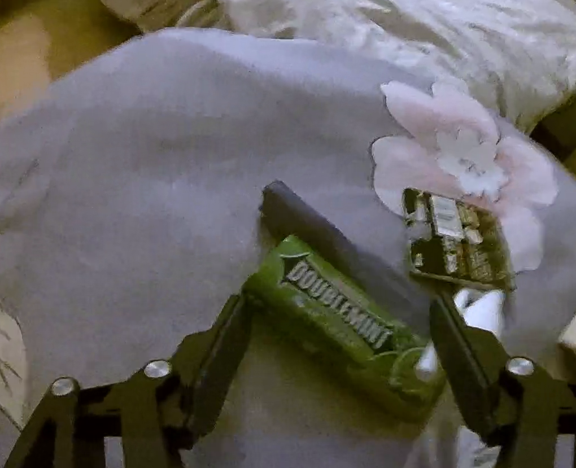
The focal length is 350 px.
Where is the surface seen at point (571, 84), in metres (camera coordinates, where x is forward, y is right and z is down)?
(0.778, 0.913, -0.491)

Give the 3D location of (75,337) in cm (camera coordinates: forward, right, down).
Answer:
(10.3, -7.7, 3.7)

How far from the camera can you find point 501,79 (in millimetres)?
481

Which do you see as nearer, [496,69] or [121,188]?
[121,188]

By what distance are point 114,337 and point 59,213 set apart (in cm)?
5.5

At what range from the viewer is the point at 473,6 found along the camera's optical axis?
85.5 centimetres

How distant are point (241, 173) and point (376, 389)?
107 millimetres

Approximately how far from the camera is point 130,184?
137 millimetres

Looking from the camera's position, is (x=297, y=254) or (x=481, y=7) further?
(x=481, y=7)

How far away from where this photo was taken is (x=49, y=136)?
5.22 inches

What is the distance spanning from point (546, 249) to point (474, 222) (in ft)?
0.201

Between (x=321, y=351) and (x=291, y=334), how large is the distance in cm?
1.2

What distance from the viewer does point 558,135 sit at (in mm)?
1311

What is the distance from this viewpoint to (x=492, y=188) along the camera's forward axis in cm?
19.7

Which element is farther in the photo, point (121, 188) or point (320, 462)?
point (121, 188)

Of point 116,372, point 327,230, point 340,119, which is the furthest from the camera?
point 340,119

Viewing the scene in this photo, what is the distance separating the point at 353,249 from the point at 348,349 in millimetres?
38

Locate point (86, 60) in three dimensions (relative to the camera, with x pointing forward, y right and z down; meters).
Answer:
(0.901, -0.692, -0.546)

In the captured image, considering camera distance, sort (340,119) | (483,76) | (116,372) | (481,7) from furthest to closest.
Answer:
(481,7) → (483,76) → (340,119) → (116,372)

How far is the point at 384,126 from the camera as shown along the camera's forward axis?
0.196 m

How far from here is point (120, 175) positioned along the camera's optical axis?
0.137 m

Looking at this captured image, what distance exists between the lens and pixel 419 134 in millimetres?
203

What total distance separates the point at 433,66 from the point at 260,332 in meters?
0.444
